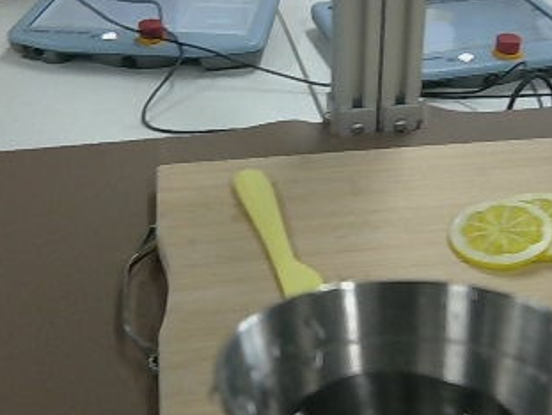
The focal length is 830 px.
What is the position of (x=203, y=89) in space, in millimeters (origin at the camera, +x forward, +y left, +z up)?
(894, 78, 128)

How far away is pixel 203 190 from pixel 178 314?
4.45 inches

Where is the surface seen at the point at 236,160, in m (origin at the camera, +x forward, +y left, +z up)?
(0.541, 0.025, 0.031)

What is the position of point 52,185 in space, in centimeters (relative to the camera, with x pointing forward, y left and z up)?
(55.6, 14.7, 1.5)

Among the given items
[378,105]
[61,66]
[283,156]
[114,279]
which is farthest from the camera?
[61,66]

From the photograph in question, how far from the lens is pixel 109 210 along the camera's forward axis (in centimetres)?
53.1

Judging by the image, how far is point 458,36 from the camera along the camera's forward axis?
948mm

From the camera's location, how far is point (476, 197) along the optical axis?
0.507 m

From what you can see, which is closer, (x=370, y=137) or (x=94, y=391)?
(x=94, y=391)

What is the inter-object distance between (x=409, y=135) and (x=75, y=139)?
36.5 cm

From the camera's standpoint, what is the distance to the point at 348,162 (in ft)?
1.778

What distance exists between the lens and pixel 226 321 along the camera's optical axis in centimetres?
41.7

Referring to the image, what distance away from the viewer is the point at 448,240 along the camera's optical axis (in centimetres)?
47.1

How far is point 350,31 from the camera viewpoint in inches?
21.62

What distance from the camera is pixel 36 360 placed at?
424 millimetres

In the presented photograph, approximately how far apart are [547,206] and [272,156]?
18.8 cm

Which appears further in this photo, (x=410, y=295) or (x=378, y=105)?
(x=378, y=105)

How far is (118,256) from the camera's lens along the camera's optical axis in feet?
1.612

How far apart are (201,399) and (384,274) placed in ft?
0.415

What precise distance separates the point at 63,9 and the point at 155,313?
2.214 ft

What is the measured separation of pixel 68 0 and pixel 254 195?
2.108ft

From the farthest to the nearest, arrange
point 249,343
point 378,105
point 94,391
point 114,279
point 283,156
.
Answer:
point 378,105
point 283,156
point 114,279
point 94,391
point 249,343

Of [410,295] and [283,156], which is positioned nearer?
[410,295]
